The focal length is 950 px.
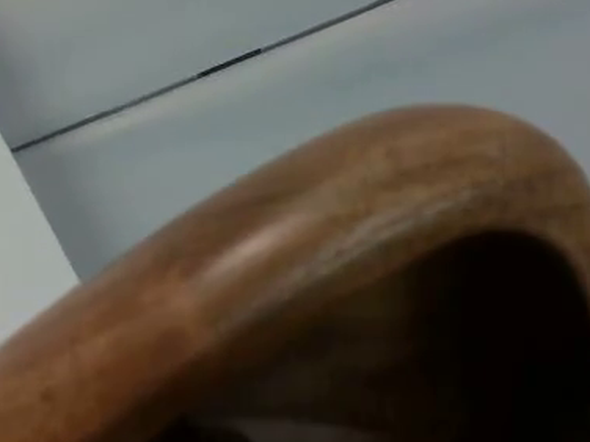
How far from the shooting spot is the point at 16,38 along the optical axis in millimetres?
561

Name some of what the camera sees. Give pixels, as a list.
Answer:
- cup (251, 273)

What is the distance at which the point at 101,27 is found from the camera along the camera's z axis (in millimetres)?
538

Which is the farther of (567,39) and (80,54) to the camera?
(80,54)

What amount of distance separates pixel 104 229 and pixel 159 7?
15.5 centimetres

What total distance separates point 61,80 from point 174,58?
8.0 centimetres

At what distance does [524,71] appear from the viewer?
1.583 ft

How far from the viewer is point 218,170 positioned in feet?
1.810

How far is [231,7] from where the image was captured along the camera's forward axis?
506 mm

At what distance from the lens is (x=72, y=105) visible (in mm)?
568

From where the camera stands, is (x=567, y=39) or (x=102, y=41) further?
(x=102, y=41)

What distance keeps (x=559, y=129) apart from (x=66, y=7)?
278 mm

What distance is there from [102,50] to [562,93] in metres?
0.253

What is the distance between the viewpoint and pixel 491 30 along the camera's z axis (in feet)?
1.557

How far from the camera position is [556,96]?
19.05 inches

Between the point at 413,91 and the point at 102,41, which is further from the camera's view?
the point at 102,41

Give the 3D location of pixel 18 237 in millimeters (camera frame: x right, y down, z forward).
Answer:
(-163, 10, 556)

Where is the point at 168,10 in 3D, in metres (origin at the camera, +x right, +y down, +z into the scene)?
(-0.069, -0.116, 0.519)
